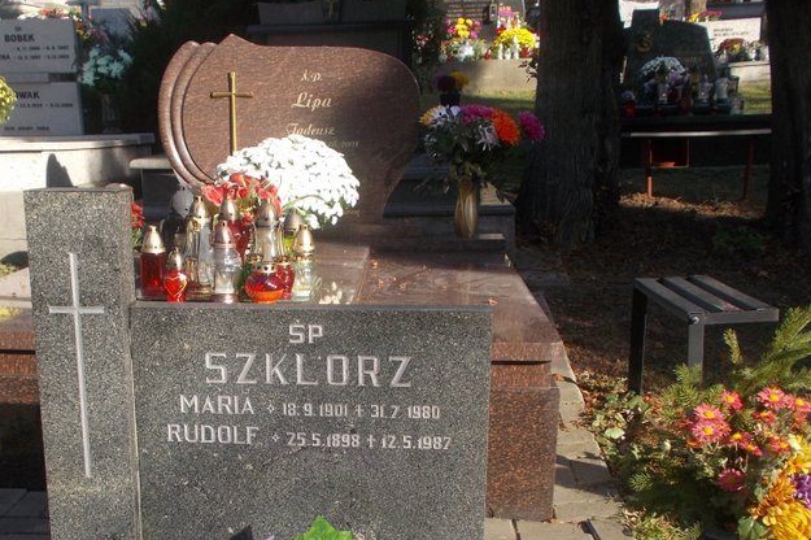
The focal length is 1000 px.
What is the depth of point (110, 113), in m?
6.285
